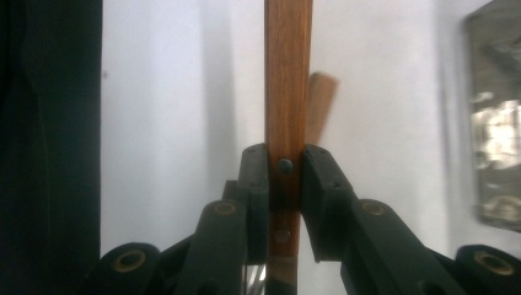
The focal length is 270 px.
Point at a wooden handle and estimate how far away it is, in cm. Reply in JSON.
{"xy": [288, 12], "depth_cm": 7.5}
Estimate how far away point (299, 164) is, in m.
0.085
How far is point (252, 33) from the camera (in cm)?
15.9
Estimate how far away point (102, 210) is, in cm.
14.0
